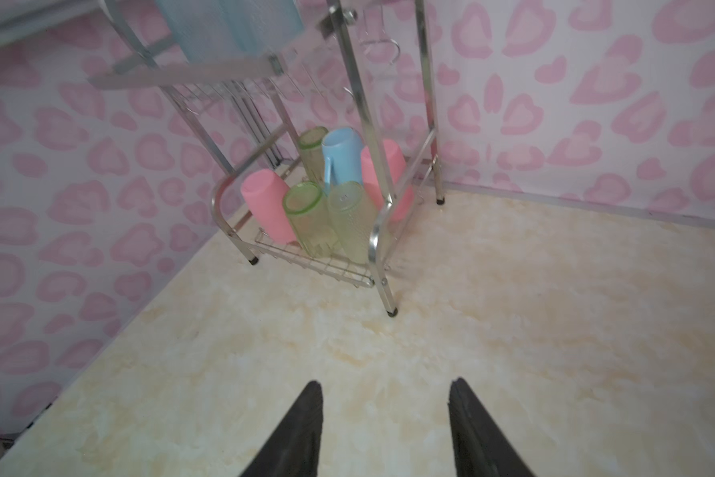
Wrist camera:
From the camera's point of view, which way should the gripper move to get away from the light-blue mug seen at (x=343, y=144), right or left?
Right.
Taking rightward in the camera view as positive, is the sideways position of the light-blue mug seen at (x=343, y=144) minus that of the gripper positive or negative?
Negative.
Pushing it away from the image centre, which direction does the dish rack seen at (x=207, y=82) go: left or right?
Left.
